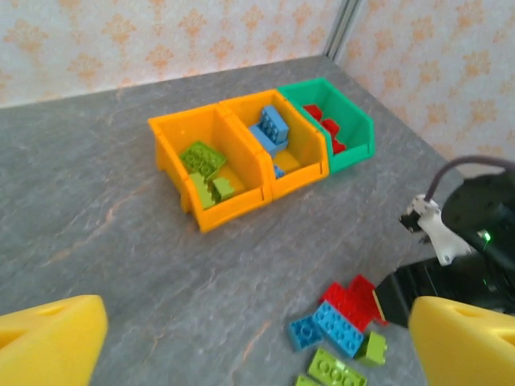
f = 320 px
1. In the wrist image, what vertical offset does the small green brick at 371,354 have from the end effector's pointing axis (centimeters)? A rough figure will do. Write numbers in words.
Down twenty-six centimetres
2. Estimate the distance from the fingertips to the light blue brick at 344,335. (in centimeters) A rough figure will do. Write numbers in words.
Thirty-four centimetres
3. How much reach is still needed along the approach axis to get level with the small green brick at 371,354 (centimeters)? A rough figure will do. Write numbers in words.
Eighteen centimetres
4. Tell me the sideways distance I'd have to cover to line up with the small green brick at 371,354. (in centimeters) A rough figure will do. Write numbers in words.
Right thirteen centimetres
